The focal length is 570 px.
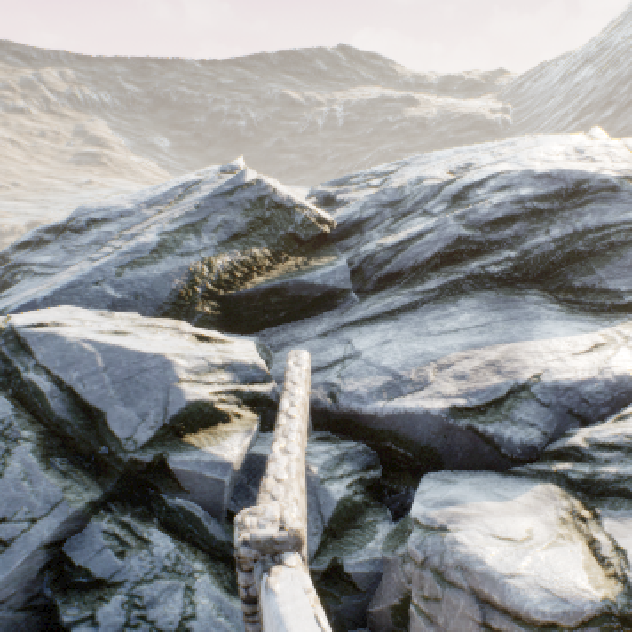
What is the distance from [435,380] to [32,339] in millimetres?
6825

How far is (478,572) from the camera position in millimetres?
6881

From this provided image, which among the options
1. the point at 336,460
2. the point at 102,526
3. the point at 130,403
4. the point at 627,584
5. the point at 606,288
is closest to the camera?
the point at 627,584

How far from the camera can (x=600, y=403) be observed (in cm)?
931

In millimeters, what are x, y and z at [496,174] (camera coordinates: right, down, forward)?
(5571, -4354, 16524)

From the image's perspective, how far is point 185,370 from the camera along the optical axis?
10.1 m

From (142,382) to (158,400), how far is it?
43 cm

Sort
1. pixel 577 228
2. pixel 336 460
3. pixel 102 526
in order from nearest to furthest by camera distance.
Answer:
pixel 102 526, pixel 336 460, pixel 577 228

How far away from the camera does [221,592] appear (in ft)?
27.9

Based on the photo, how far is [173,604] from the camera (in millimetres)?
8275

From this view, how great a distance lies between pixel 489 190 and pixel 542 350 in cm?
700

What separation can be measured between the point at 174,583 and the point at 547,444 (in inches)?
235

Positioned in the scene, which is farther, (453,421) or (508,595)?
(453,421)

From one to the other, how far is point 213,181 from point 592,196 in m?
11.1

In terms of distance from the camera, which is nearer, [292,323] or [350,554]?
[350,554]

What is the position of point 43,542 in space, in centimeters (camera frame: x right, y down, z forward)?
(-340, 289, 832)

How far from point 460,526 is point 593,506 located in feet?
6.27

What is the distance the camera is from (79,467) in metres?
9.35

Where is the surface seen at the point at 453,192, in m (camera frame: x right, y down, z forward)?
(4.17, -3.72, 16.36)

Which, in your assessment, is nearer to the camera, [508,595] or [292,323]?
[508,595]

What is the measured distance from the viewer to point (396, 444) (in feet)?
34.4

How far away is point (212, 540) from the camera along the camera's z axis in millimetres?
8980

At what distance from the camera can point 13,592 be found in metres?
8.15
